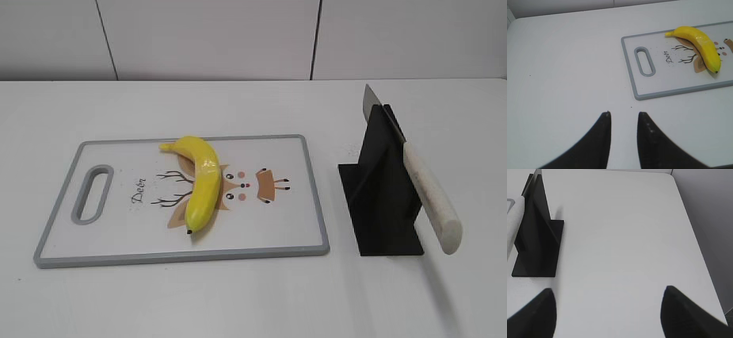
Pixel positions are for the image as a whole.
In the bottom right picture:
Q1. Operator check: the handle seen at x=507, y=233 left or right of TCP?
A1. The handle seen at x=507, y=233 is positioned to the gripper's left.

Q2. how much further does the gripper need to advance to be level with the handle seen at x=507, y=233
Measure in mm.
A2. The approach-axis offset between the TCP and the handle seen at x=507, y=233 is 160 millimeters.

